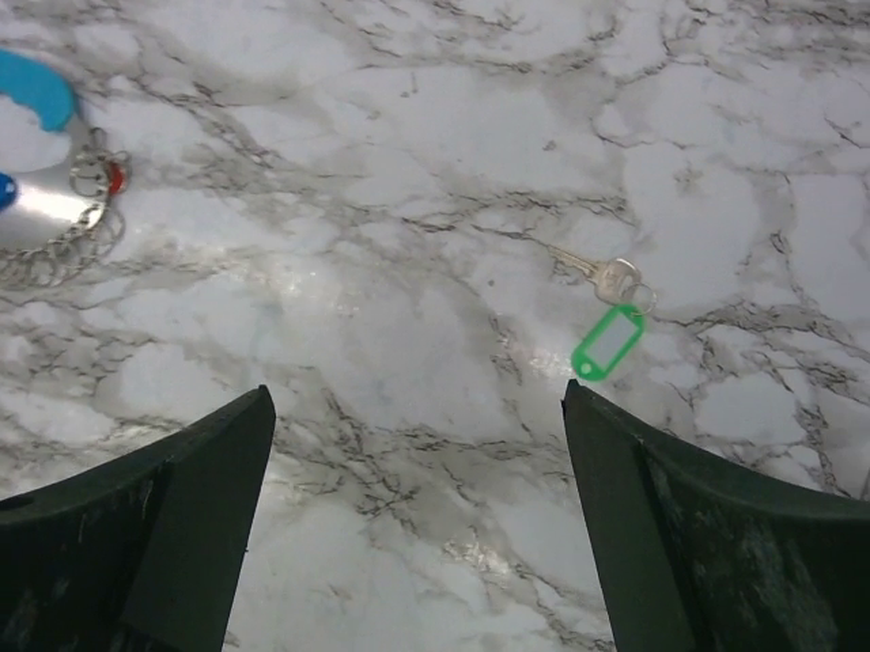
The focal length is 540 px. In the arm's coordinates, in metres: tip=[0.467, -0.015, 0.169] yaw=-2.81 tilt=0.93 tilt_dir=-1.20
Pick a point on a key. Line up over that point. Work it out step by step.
Key: pixel (615, 277)
Going straight down, the gripper lands at: (442, 380)
Gap right in the picture ≈ 0.097 m
Gap up in the picture ≈ 0.057 m
Picture right, in the arm's axes = (cos(yaw), sin(yaw)) = (cos(-2.81), sin(-2.81)) = (-0.946, -0.326)
Picture up, in the arm's axes = (-sin(yaw), cos(yaw)) = (0.326, -0.946)
Move = gap right × picture right + gap up × picture up = 0.097 × (-0.946, -0.326) + 0.057 × (0.326, -0.946) = (-0.073, -0.086) m
Target = tip + move = (0.467, -0.015) + (-0.073, -0.086) = (0.394, -0.101) m
Distance to move = √((-0.073)² + (-0.086)²) = 0.113 m
Lined up before the move (within 0.02 m)? 0.113 ≥ 0.02, so no
